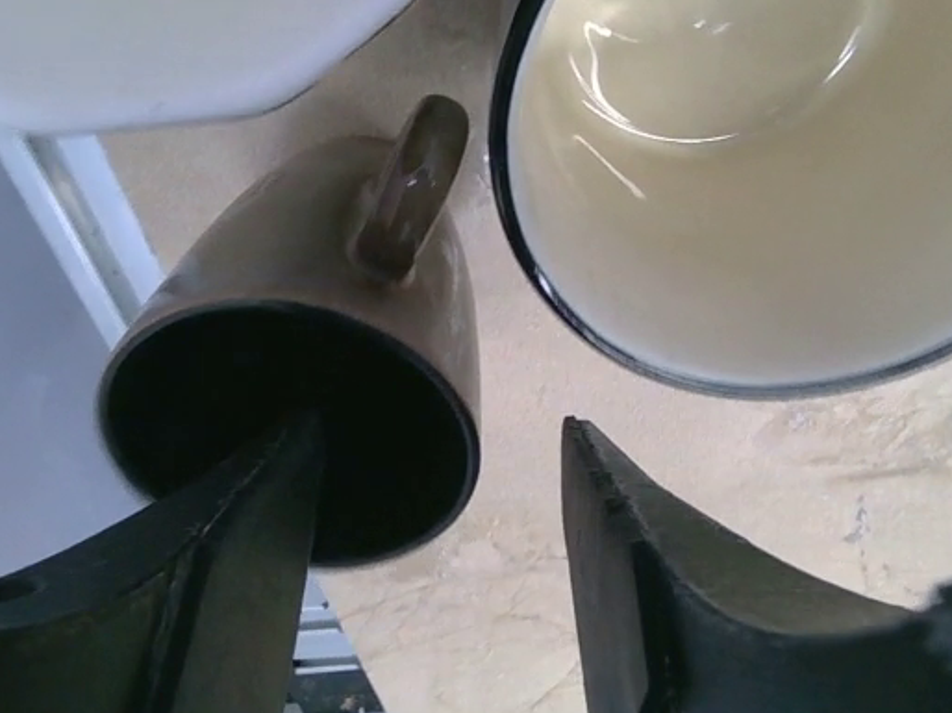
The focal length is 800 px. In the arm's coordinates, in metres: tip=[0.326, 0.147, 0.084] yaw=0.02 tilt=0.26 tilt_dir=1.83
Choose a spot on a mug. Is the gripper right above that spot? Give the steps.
Mug: at (860, 62)
Going straight down, the gripper lands at: (440, 430)
Gap right in the picture ≈ 0.088 m
Gap up in the picture ≈ 0.050 m
Picture right, in the arm's axes = (cos(yaw), sin(yaw)) = (cos(0.02), sin(0.02)) = (1.000, 0.020)
Picture up, in the arm's axes = (-sin(yaw), cos(yaw)) = (-0.020, 1.000)
Move = gap right · picture right + gap up · picture up = 0.088 · (1.000, 0.020) + 0.050 · (-0.020, 1.000) = (0.087, 0.052) m
Goal = tip + move = (0.326, 0.147) + (0.087, 0.052) = (0.413, 0.199) m
Length of the move = √(0.087² + 0.052²) = 0.101 m
Lined up (within 0.02 m)? 0.101 ≥ 0.02, so no
